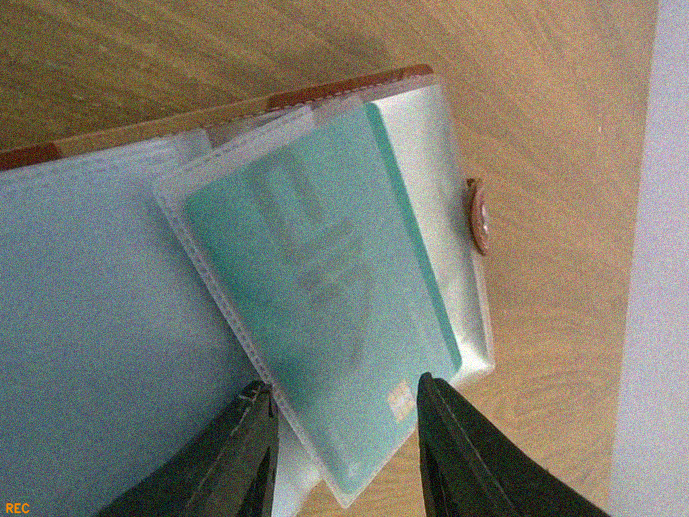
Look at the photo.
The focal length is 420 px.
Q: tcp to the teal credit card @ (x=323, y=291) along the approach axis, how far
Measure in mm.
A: about 15 millimeters
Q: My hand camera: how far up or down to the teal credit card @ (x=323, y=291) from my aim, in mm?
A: up: 21 millimeters
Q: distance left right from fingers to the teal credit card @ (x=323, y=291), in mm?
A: left: 6 millimeters
